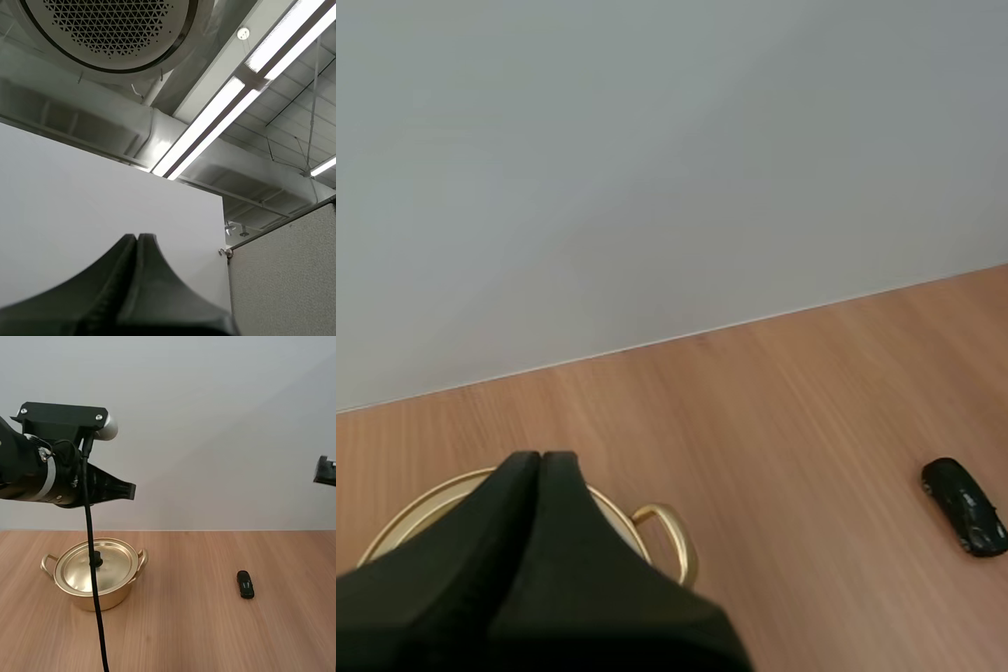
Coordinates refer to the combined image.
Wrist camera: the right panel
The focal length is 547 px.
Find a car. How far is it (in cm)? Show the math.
Location: (967, 508)
Edges: (948, 520), (984, 496)
Apparent span = sqrt((984 - 948)^2 + (520 - 496)^2) = 43 px
Physical span: about 2.9 cm
Depth = focal length * physical span / apparent span = 547 * 2.9 / 43 = 36.9 cm
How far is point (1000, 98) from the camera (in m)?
0.38
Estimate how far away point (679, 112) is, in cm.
32.1
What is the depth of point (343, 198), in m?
0.30
